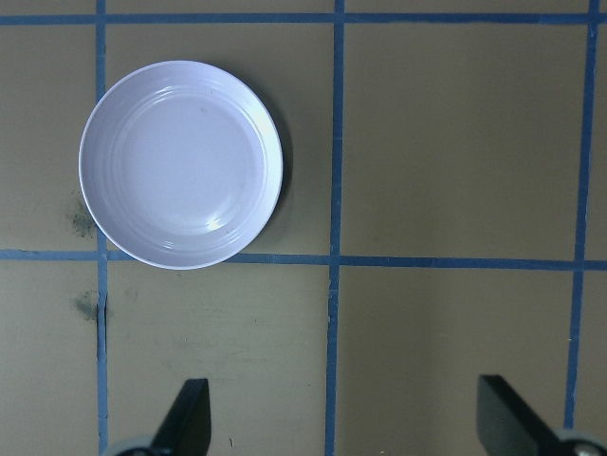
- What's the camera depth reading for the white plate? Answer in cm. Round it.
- Along the camera's viewing axis, the white plate is 44 cm out.
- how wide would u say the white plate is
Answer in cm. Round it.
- The white plate measures 19 cm across.
